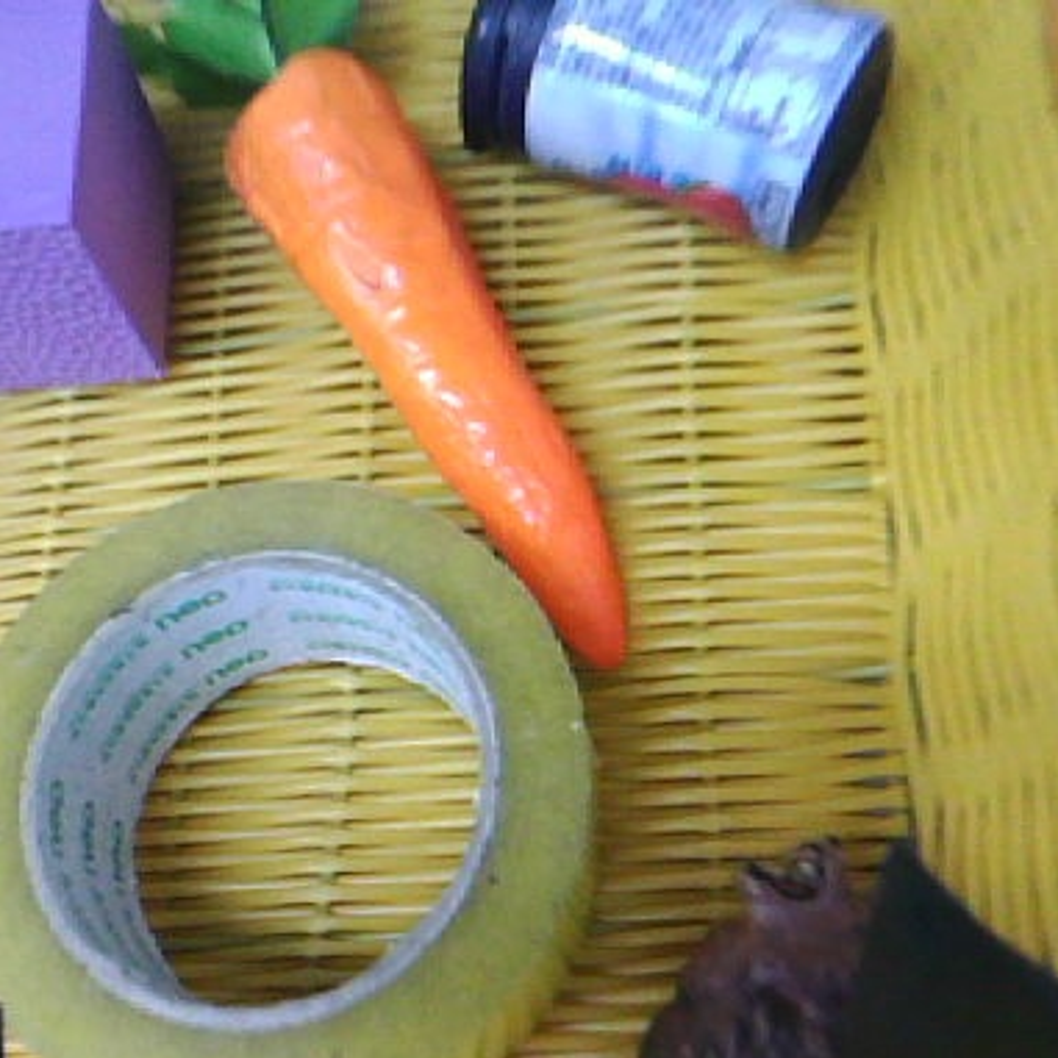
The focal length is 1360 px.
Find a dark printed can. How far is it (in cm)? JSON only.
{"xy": [726, 109], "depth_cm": 26.9}
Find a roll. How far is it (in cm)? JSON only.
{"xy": [234, 584], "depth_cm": 25.0}
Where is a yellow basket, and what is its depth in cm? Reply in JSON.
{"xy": [912, 459], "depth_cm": 27.3}
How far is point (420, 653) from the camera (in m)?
0.255
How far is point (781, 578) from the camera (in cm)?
27.8
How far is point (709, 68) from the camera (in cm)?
26.9
